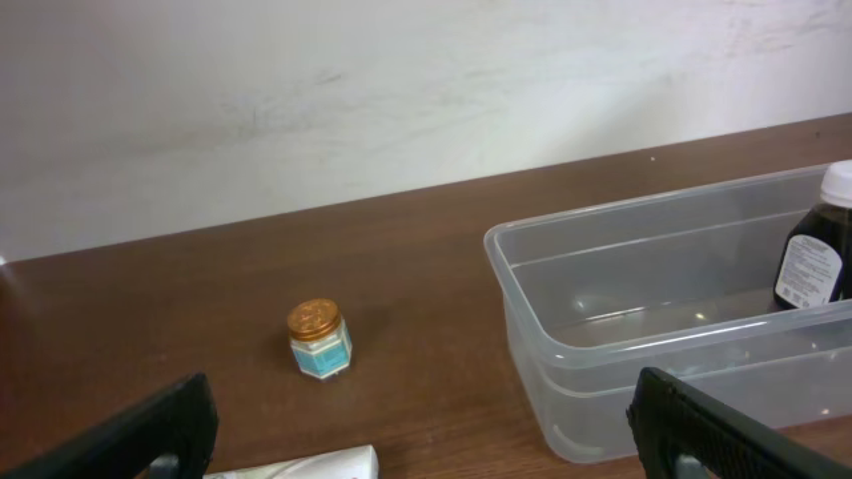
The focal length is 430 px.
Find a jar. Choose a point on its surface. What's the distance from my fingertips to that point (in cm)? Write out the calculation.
Where the fingertips would meet: pixel (423, 393), depth ≈ 9.5 cm
Jar: pixel (321, 343), depth ≈ 31.5 cm
Forward = object depth - fingertip depth = 31.5 - 9.5 = 22.0 cm
Right of the fingertips ≈ -7.6 cm
Down from the fingertips ≈ 4.2 cm
Distance = √(forward² + right² + down²) = √(22.0² + (-7.6)² + 4.2²) = 23.7 cm
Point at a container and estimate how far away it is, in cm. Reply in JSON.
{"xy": [637, 277], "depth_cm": 33.3}
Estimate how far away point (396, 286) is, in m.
0.426
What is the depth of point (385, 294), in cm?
41.6
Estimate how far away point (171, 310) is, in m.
0.445
